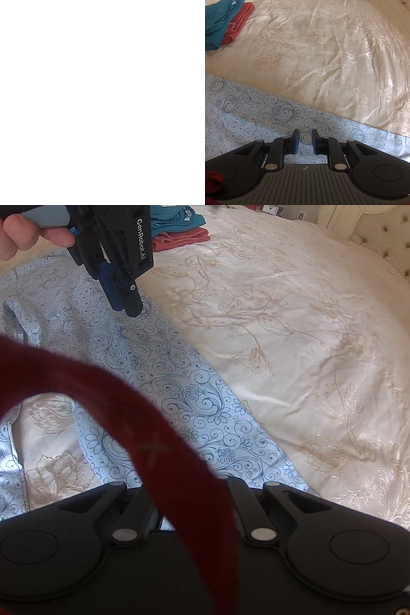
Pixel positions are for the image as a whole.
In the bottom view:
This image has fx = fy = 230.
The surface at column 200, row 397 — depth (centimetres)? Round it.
22
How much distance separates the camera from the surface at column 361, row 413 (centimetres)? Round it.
26
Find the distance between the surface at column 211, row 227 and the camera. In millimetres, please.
510
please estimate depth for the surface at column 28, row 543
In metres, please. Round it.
0.04
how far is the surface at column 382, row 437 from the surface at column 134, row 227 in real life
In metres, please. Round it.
0.35
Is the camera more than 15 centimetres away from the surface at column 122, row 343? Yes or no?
Yes.
